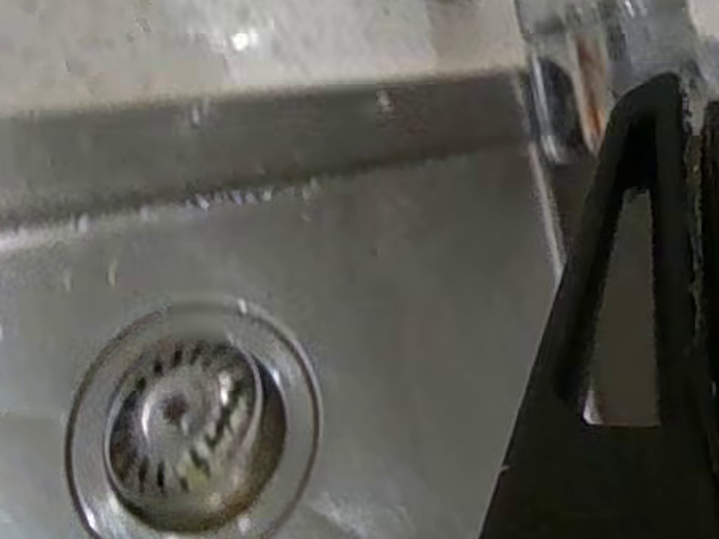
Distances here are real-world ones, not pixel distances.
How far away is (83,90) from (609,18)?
128 mm

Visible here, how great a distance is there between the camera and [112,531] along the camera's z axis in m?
0.494

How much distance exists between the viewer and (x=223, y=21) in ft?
0.899

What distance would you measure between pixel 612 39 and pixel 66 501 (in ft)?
1.077

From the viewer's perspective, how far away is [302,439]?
54.8 centimetres

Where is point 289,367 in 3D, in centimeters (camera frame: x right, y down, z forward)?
(-3.1, 4.8, 54.7)

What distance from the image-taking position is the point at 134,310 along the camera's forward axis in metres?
0.503

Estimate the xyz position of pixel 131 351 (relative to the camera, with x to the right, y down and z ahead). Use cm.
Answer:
(-9.7, 3.5, 50.2)

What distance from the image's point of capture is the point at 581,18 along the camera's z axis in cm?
26.3

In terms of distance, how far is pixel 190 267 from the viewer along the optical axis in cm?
51.8

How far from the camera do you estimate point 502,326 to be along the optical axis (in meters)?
0.628

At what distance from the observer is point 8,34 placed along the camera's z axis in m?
0.244

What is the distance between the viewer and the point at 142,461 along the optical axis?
1.651ft

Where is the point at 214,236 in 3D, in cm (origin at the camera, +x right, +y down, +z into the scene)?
(-6.6, -1.7, 52.6)

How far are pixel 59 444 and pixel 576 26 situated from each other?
313 millimetres
